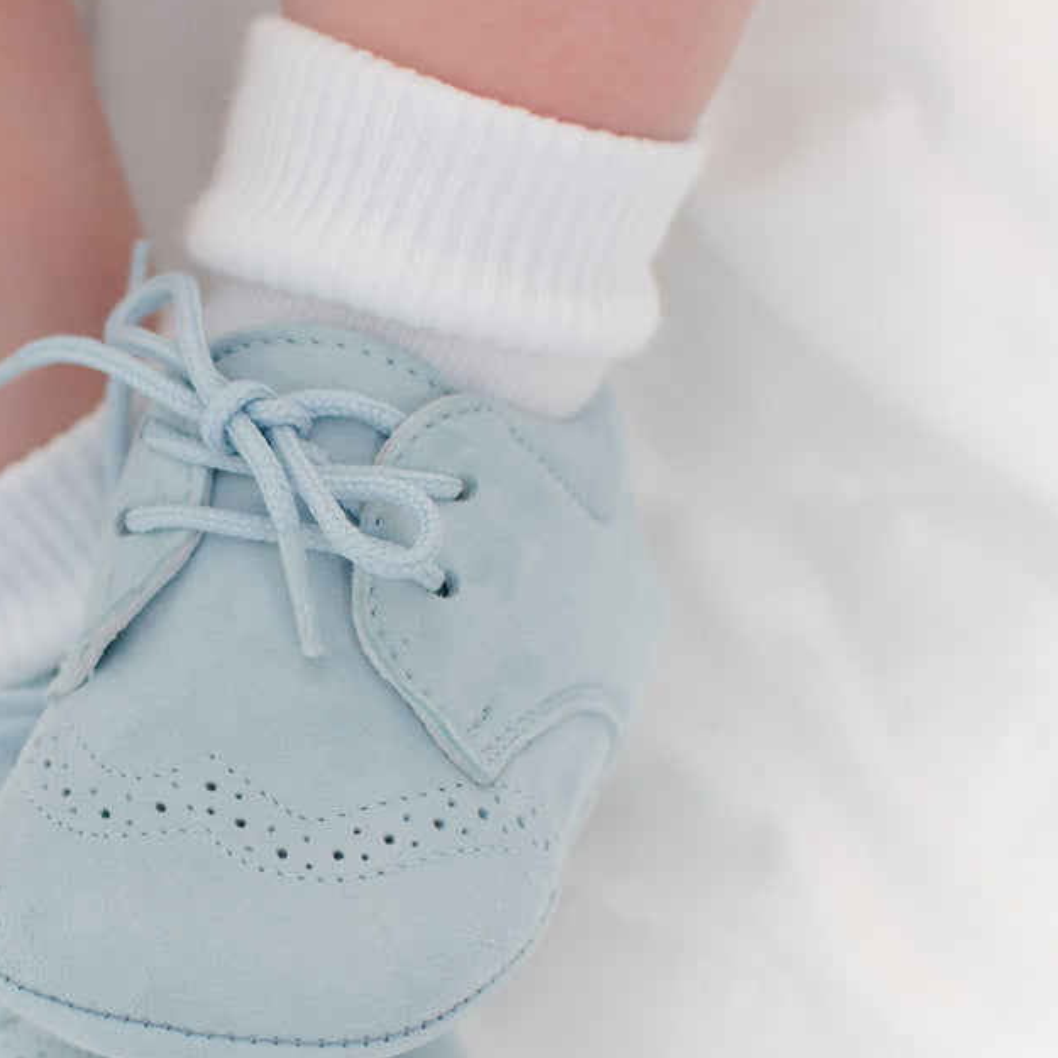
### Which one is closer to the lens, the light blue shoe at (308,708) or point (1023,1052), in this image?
light blue shoe at (308,708)

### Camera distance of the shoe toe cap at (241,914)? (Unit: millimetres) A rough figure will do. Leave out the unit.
260

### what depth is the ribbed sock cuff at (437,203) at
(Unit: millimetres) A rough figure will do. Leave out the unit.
280

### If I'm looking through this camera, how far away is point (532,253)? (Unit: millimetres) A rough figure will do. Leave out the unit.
284

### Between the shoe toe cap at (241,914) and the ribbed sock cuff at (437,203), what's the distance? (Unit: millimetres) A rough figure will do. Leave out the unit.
78

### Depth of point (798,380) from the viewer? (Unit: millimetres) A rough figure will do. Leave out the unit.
345

